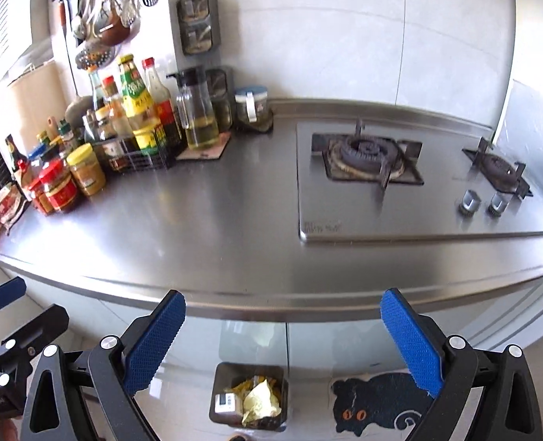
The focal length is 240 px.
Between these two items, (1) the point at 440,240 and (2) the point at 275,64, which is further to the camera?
(2) the point at 275,64

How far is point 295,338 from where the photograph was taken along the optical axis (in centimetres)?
39.9

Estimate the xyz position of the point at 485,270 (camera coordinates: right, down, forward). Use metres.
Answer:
(0.325, 0.075, 0.255)

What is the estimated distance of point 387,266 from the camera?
0.286 metres

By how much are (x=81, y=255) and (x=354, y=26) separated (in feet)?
2.691

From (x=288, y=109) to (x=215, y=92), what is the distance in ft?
0.719

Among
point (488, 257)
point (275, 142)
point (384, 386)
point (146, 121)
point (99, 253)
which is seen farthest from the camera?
point (384, 386)

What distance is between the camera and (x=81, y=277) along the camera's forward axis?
29.7 cm

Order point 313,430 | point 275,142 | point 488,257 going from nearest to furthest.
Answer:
point 488,257
point 275,142
point 313,430

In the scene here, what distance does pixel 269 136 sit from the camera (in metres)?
0.567

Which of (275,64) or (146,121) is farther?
(275,64)

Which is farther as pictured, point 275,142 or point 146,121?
point 275,142

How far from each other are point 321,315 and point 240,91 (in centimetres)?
55.1

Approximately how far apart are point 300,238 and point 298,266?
0.148ft

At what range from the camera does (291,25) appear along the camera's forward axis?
19.29 inches

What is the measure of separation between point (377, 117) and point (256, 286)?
63.0 centimetres

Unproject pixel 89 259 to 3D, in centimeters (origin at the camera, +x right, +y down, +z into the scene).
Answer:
(-31.1, 6.3, 32.4)

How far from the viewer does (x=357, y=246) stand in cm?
31.4

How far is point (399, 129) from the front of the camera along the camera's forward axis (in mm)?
591

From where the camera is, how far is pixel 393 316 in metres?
0.096

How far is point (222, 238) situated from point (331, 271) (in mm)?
158

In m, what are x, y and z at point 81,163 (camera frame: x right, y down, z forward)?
(-0.426, -0.130, 0.409)

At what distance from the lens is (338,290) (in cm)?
27.0
